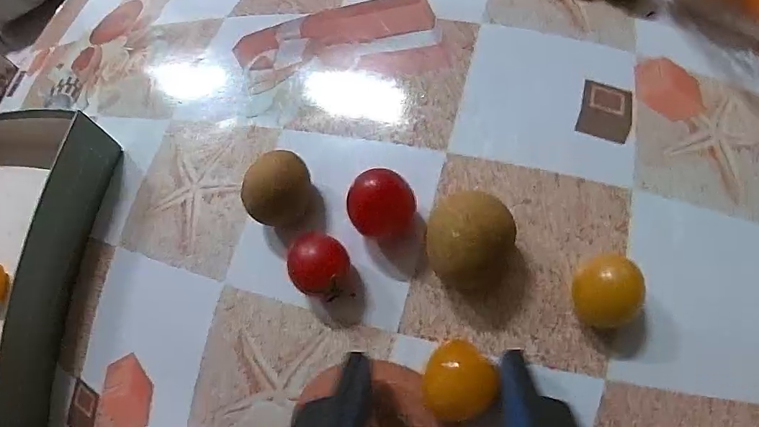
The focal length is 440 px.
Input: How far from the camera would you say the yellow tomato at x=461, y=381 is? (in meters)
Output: Close to 0.111 m.
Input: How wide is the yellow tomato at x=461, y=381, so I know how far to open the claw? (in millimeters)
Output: 21 mm or so.
